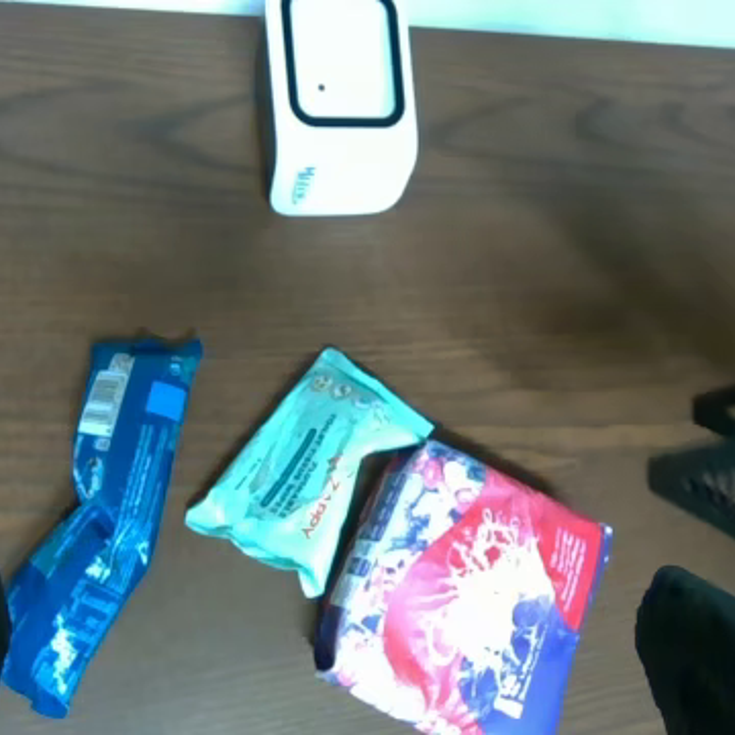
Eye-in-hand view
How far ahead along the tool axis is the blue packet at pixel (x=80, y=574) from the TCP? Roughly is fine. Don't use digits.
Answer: Sixteen centimetres
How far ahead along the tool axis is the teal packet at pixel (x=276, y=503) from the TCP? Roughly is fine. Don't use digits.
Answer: Twenty-one centimetres
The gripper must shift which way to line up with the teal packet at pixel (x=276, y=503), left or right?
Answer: Left
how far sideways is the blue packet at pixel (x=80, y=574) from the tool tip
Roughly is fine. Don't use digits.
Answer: Left eleven centimetres
